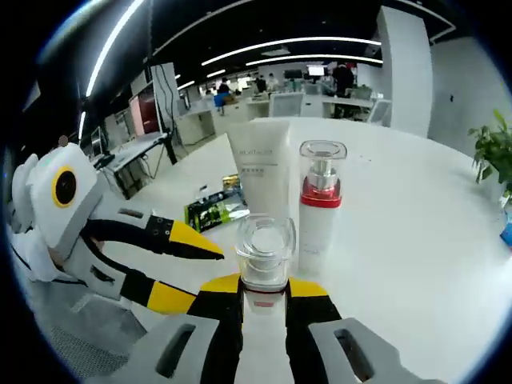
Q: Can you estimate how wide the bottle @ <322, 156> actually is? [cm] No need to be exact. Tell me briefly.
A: In reality, the bottle @ <322, 156> is 3 centimetres wide.
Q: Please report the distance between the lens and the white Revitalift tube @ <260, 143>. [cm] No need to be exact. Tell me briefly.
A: From the viewpoint of this photo, the white Revitalift tube @ <260, 143> is 14 centimetres away.
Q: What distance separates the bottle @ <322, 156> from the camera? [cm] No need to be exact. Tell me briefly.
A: The bottle @ <322, 156> sits 12 centimetres from the camera.
